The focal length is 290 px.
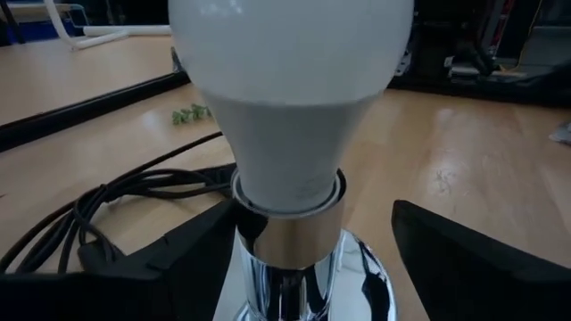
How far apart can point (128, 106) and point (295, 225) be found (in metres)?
0.405

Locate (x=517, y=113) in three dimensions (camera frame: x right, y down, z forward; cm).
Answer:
(28.5, -6.0, 35.5)

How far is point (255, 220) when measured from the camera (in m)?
0.092

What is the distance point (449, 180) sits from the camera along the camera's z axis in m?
0.238

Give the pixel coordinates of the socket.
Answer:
(290, 250)

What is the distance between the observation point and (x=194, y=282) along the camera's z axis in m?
0.071

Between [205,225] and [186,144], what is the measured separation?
0.802 ft

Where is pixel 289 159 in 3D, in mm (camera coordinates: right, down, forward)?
(0, -1, 73)

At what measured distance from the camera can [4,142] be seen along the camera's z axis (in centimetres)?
29.9

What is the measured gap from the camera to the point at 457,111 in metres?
0.363

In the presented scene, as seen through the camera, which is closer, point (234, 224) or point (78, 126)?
point (234, 224)

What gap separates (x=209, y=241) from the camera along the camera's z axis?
8.0 centimetres

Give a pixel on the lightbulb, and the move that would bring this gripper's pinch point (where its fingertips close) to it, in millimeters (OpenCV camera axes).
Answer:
[290, 98], offset (-10, -32, -51)

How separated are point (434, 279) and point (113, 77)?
1.944ft

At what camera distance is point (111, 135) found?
33.0 cm

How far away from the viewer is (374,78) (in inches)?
2.42

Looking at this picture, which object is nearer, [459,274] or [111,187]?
[459,274]

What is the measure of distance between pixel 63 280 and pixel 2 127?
1.259 ft

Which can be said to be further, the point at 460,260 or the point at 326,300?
the point at 326,300
